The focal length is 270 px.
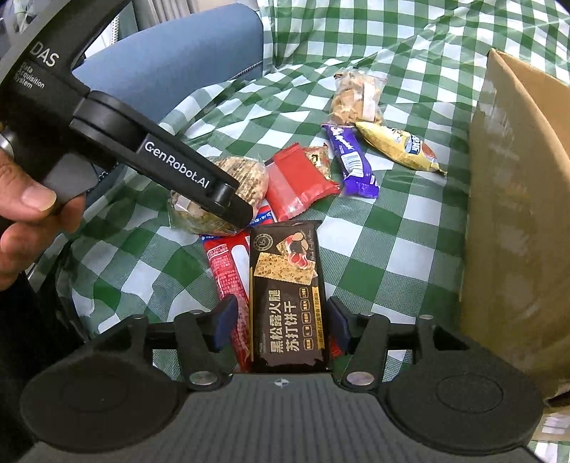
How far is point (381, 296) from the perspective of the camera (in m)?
0.17

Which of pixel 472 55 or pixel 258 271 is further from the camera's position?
pixel 472 55

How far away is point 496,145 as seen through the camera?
0.497ft

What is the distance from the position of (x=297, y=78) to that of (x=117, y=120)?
378 mm

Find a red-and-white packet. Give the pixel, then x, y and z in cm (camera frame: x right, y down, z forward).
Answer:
(228, 274), at (-3.9, 2.6, 18.8)

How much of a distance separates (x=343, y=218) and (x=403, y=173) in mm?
87

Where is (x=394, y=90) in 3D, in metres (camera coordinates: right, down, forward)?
(0.177, -0.233, 0.347)

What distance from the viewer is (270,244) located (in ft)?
0.51

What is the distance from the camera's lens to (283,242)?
0.15m

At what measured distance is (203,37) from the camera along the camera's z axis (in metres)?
0.31

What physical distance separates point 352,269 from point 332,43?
48.9cm

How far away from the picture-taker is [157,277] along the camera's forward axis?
185mm

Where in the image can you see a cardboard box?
[516, 213]

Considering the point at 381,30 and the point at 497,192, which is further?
the point at 381,30

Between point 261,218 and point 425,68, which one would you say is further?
point 425,68

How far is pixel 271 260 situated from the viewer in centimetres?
14.9

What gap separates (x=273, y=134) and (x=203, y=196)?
19.5cm

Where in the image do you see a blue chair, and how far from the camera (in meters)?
[171,60], 0.276 meters

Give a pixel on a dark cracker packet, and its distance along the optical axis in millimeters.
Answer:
[285, 299], 135 millimeters

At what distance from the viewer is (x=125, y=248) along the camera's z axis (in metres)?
0.20

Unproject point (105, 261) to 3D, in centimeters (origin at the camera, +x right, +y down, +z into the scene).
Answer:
(-15.4, 2.0, 19.5)
